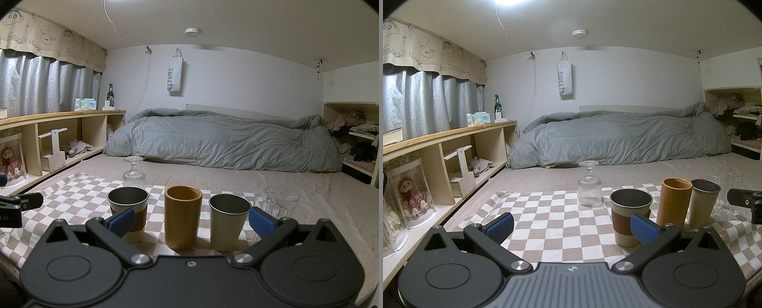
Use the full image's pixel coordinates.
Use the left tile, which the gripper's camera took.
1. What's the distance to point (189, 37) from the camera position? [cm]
120.2 centimeters.
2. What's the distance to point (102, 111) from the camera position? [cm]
113.0 centimeters.
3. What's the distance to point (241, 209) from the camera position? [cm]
34.3 centimeters.
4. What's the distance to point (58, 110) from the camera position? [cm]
95.0 centimeters.
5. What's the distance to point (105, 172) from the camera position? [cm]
86.0 centimeters.
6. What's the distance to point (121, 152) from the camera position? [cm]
116.1 centimeters.
